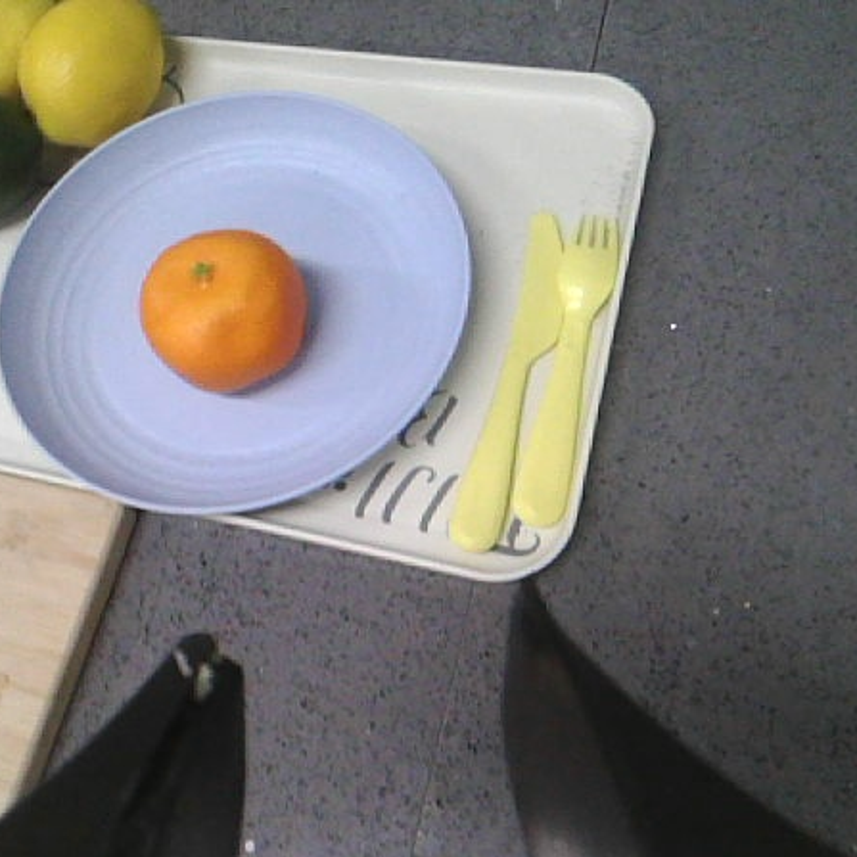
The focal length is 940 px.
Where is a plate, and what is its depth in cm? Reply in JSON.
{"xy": [298, 167], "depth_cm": 49.5}
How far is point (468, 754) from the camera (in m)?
0.37
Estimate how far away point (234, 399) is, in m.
0.45
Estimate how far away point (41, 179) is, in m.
0.52
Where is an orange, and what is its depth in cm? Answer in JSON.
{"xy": [225, 298], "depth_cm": 39.9}
